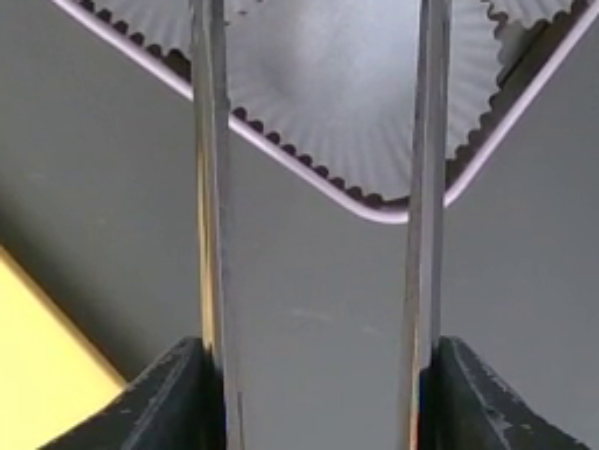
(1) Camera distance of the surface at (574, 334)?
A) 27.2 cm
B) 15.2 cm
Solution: A)
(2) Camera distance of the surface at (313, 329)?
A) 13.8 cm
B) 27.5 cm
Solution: B)
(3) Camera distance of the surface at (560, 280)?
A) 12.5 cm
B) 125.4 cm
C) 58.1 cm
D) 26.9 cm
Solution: D)
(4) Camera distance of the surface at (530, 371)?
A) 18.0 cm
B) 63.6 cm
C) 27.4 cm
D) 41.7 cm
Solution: C)
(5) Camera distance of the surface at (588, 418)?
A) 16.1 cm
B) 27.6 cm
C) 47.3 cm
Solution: B)
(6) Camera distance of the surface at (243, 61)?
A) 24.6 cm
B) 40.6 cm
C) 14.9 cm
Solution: A)
